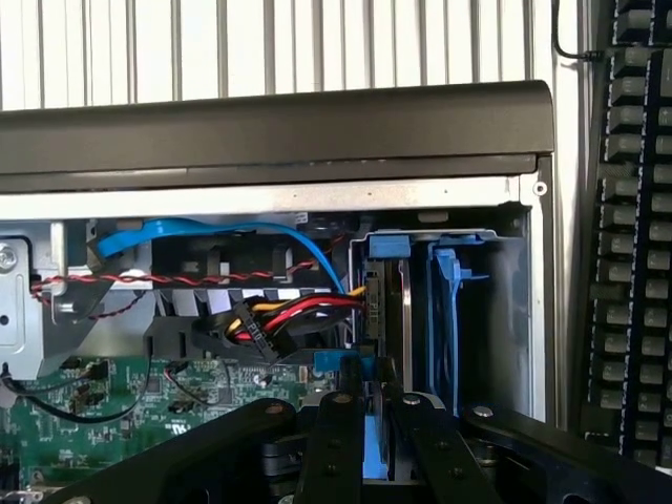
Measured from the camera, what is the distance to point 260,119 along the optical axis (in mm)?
155

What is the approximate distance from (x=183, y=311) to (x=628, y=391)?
11.57 inches

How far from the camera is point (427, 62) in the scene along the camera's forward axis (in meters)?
0.325

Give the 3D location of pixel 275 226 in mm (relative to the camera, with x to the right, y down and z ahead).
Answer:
(-28, -14, 196)

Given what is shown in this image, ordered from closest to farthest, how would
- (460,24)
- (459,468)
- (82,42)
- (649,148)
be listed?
1. (459,468)
2. (649,148)
3. (460,24)
4. (82,42)

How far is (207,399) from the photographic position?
317 millimetres

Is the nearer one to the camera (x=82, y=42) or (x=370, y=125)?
(x=370, y=125)

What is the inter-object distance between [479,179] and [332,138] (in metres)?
0.055

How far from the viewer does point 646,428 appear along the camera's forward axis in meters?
0.272

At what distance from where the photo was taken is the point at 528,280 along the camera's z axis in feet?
0.508

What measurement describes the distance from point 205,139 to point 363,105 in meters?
0.061

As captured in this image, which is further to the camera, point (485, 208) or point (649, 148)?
point (649, 148)

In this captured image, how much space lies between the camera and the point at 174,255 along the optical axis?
23.3 centimetres

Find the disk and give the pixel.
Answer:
(370, 414)

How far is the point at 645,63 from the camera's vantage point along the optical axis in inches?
10.67

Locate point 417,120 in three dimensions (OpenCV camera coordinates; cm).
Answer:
(3.0, -4.9, 15.0)

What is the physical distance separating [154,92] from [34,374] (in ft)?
0.763

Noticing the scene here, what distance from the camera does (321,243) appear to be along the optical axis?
217 millimetres
